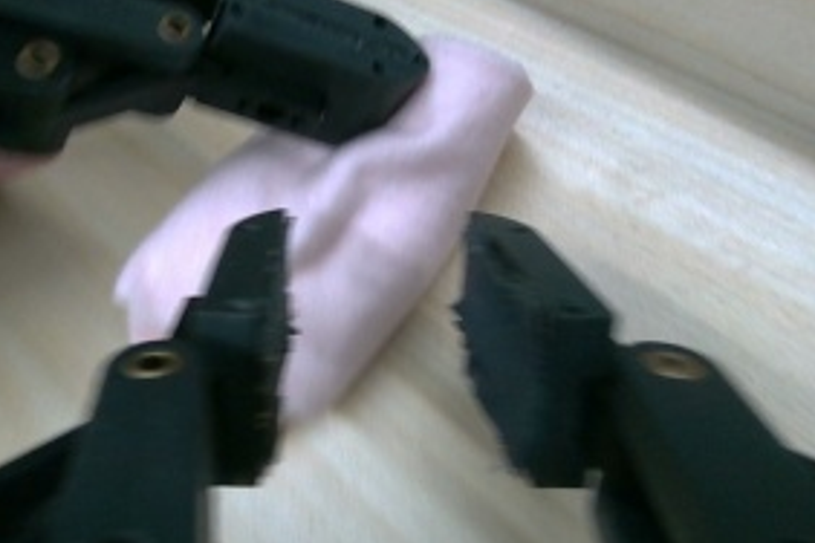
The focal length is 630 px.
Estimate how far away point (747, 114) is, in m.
0.131
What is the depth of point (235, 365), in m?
0.069
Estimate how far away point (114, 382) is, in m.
0.063
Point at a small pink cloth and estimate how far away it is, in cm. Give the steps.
Location: (377, 194)
Endpoints: (252, 141), (428, 285)
Size in the image = sqrt((428 - 252)^2 + (285 - 141)^2) = 227 px
Physical size ≈ 4.6 cm
Distance = focal length * physical size / size in the image = 630 * 4.6 / 227 = 12.8 cm
